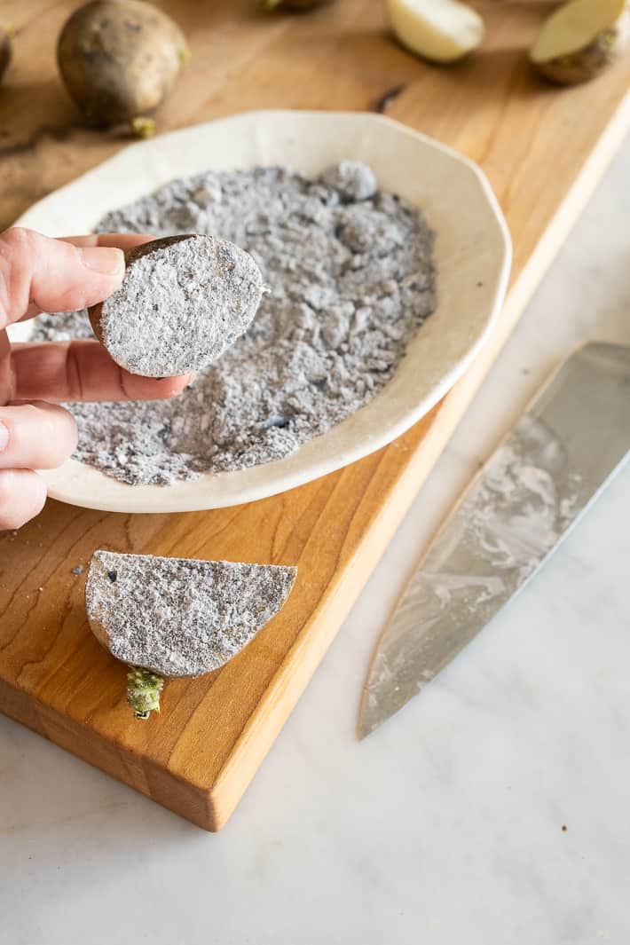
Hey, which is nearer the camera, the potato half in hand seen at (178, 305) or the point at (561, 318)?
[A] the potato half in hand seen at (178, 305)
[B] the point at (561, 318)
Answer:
A
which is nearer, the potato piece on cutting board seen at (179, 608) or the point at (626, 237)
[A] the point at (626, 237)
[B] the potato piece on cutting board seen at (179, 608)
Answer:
B
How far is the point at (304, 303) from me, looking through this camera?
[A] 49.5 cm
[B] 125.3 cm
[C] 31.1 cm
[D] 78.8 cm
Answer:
A
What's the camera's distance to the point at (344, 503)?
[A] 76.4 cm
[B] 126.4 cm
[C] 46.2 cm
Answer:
C
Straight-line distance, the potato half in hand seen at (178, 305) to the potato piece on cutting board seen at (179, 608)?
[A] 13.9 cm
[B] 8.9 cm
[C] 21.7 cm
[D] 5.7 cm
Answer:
B
